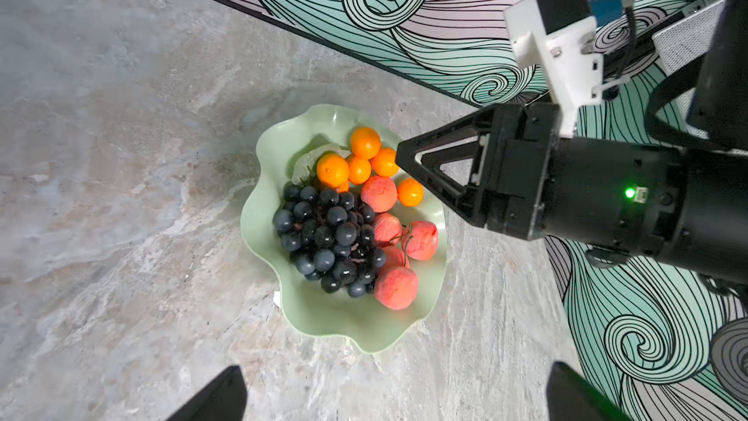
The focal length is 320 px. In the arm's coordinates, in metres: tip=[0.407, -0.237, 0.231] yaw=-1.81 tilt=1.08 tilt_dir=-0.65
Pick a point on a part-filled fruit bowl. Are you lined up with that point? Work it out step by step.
Part-filled fruit bowl: at (358, 289)
Going straight down, the gripper lands at: (223, 376)
Gap right in the picture ≈ 0.096 m
Gap up in the picture ≈ 0.069 m
Picture right, in the arm's axes = (cos(yaw), sin(yaw)) = (cos(-1.81), sin(-1.81)) = (-0.237, -0.972)
Picture up, in the arm's axes = (-sin(yaw), cos(yaw)) = (0.972, -0.237)
Move = gap right × picture right + gap up × picture up = 0.096 × (-0.237, -0.972) + 0.069 × (0.972, -0.237) = (0.044, -0.110) m
New position = tip + move = (0.407, -0.237) + (0.044, -0.110) = (0.451, -0.347) m
Length of the move = √(0.044² + (-0.110)²) = 0.118 m
Lined up (within 0.02 m)? 0.118 ≥ 0.02, so no
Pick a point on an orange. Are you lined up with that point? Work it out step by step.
Orange: at (365, 138)
Going straight down, the gripper lands at: (223, 376)
Gap right in the picture ≈ 0.074 m
Gap up in the picture ≈ 0.206 m
Picture right, in the arm's axes = (cos(yaw), sin(yaw)) = (cos(-1.81), sin(-1.81)) = (-0.237, -0.972)
Picture up, in the arm's axes = (-sin(yaw), cos(yaw)) = (0.972, -0.237)
Move = gap right × picture right + gap up × picture up = 0.074 × (-0.237, -0.972) + 0.206 × (0.972, -0.237) = (0.183, -0.121) m
New position = tip + move = (0.407, -0.237) + (0.183, -0.121) = (0.590, -0.358) m
Length of the move = √(0.183² + (-0.121)²) = 0.219 m
Lined up (within 0.02 m)? 0.219 ≥ 0.02, so no
